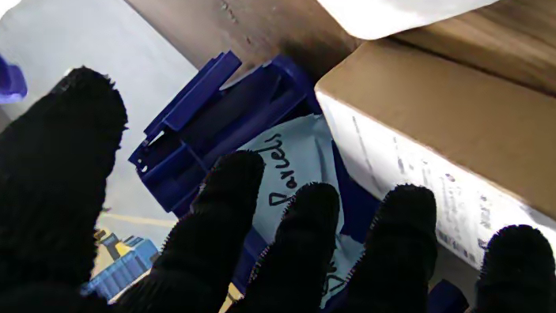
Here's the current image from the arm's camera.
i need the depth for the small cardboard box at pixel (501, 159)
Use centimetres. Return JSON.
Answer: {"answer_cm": 15.6}
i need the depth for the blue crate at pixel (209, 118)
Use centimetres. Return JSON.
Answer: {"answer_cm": 32.5}
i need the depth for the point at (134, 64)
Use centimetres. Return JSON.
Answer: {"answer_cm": 82.1}
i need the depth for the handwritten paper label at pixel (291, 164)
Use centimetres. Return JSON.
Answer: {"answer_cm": 32.0}
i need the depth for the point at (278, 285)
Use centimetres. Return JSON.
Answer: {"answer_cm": 11.8}
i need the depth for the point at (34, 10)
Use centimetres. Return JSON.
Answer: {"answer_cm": 89.2}
